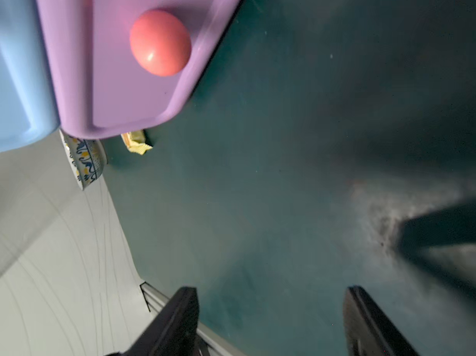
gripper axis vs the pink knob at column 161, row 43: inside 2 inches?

no

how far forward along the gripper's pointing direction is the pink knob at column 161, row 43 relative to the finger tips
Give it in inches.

1.8 inches

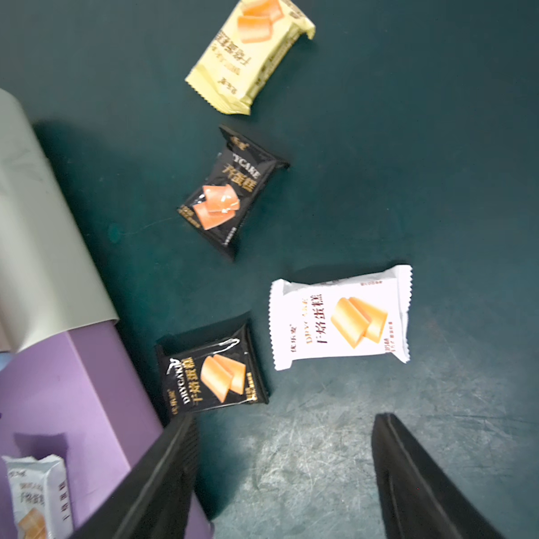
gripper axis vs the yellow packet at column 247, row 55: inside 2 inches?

no

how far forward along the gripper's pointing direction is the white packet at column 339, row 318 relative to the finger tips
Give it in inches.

3.8 inches

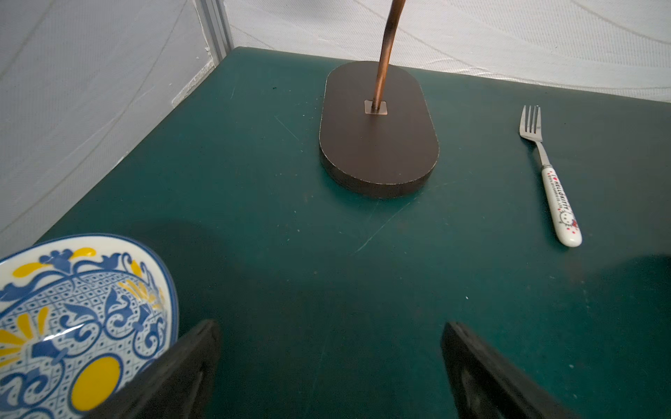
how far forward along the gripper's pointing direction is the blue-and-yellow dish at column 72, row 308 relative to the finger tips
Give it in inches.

1.4 inches

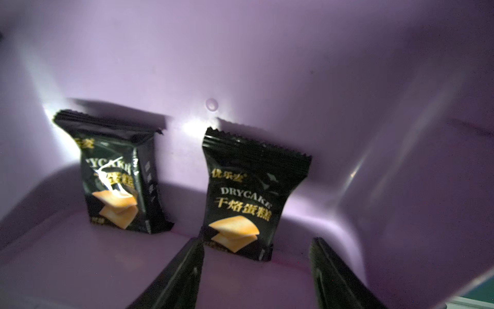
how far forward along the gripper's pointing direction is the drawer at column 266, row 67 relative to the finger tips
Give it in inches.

1.5 inches

